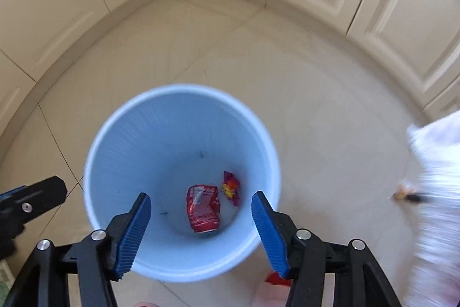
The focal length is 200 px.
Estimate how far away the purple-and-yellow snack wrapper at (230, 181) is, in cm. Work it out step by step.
Real size ≈ 6.3 cm
Edge pixels: (230, 200), (231, 172)
Size in pixels = sqrt((231 - 230)^2 + (200 - 172)^2) = 28 px
Depth = focal length * real size / size in pixels = 200 * 6.3 / 28 = 45.0 cm
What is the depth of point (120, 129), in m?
0.270
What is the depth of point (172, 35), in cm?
65.2
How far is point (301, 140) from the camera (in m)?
0.475
